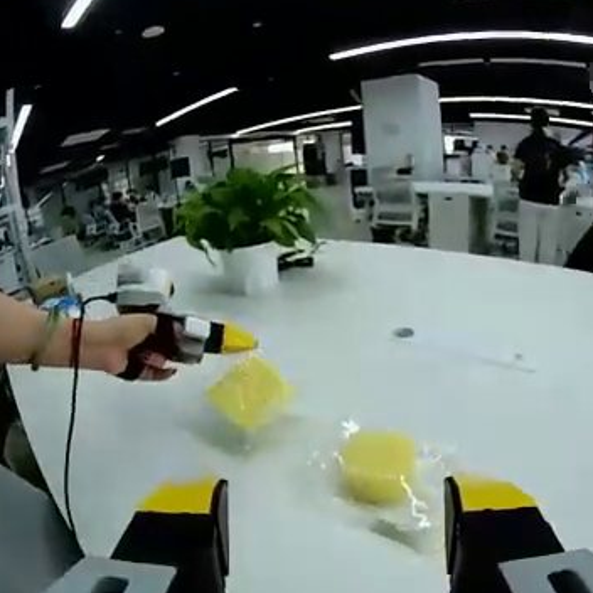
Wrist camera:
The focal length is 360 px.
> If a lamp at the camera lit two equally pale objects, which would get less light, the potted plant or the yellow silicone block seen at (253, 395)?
the potted plant
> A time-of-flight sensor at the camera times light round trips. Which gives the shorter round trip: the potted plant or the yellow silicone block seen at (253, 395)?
the yellow silicone block
